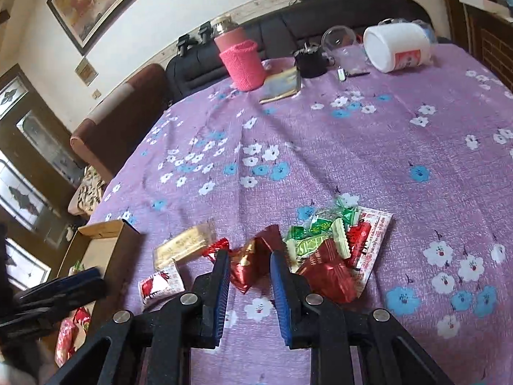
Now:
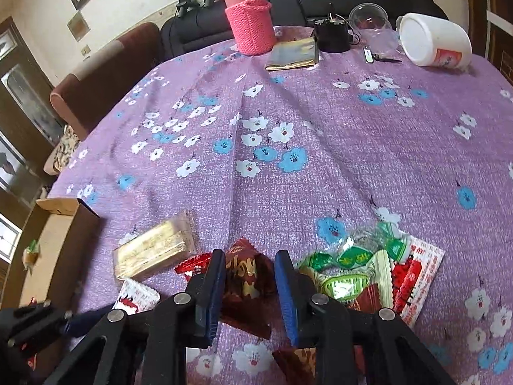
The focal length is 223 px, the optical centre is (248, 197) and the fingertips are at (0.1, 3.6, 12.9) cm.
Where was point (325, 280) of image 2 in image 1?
[300, 242]
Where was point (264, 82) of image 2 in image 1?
[257, 115]
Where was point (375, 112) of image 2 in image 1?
[342, 124]
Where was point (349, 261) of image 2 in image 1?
[316, 230]
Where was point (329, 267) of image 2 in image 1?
[305, 237]
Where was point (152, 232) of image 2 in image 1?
[182, 235]
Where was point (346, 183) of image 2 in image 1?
[314, 180]
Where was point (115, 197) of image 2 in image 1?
[151, 217]
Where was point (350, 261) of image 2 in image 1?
[318, 229]
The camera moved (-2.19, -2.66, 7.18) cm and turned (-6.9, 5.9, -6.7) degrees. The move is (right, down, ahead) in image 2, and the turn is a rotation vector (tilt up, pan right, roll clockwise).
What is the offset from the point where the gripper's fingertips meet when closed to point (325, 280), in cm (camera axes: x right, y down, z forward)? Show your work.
Same point in image 1: (300, 242)
Lens distortion: large, but it mostly cancels out here
Corrected for the turn = (300, 242) rotated by (6.9, -5.9, 6.7) degrees = (272, 218)
Disparity in y = 218 − 280 = -62 px
Pixels from centre = 218 − 197 = 21 px
Depth = (focal length × move down − pixels from centre × move ahead) ÷ disparity = (223 × (-2.66) − 21 × 7.18) ÷ (-62) = (-593.18 − 150.78) ÷ (-62) = -743.96 ÷ (-62) = 12.0 cm
Right of the camera ≈ 4.6 cm
Down from the camera ≈ 4.9 cm
From the fingertips = (right, down, depth) − fingertips = (4.6, 4.9, 12.0) − (0.1, 3.6, 12.9) = (4.5, 1.3, -0.9) cm
Would closing now pinch that exact spot? maybe
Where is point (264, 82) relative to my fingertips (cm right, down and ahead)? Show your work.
Same point in image 1: (257, 115)
Lens distortion: large, but it mostly cancels out here
Corrected for the turn = (257, 115) rotated by (6.9, -5.9, 6.7) degrees = (246, 83)
Disparity in x = 246 − 264 = -18 px
Pixels from centre = 246 − 248 = -2 px
Depth = (focal length × move right − pixels from centre × move ahead) ÷ disparity = (223 × (-2.19) − (-2) × 7.18) ÷ (-18) = (-488.37 − (-14.36)) ÷ (-18) = -474.01 ÷ (-18) = 26.3 cm
Right of the camera ≈ 2.1 cm
Down from the camera ≈ -14.9 cm
From the fingertips = (right, down, depth) − fingertips = (2.1, -14.9, 26.3) − (0.1, 3.6, 12.9) = (2.0, -18.5, 13.4) cm
Would closing now pinch that exact spot? no
